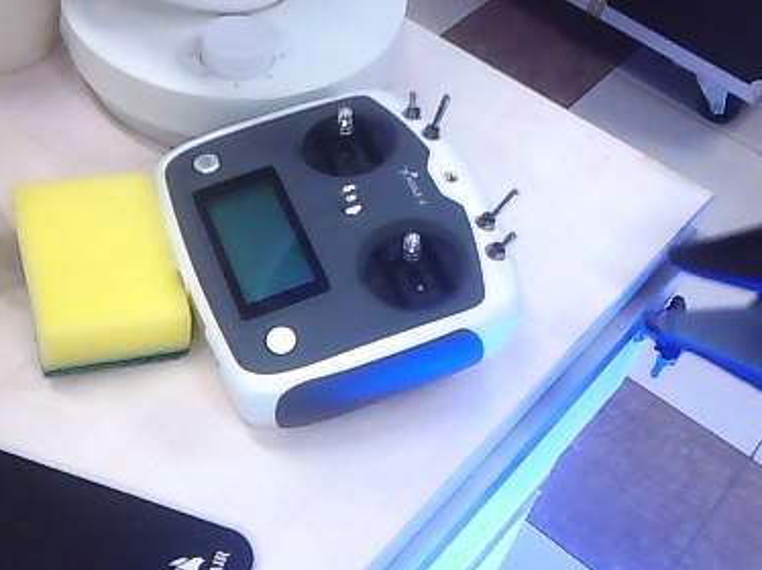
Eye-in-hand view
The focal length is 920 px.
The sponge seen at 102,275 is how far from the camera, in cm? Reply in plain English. I'd say 44.3 cm.
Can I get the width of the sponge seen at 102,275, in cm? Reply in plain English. My estimate is 6.8 cm.
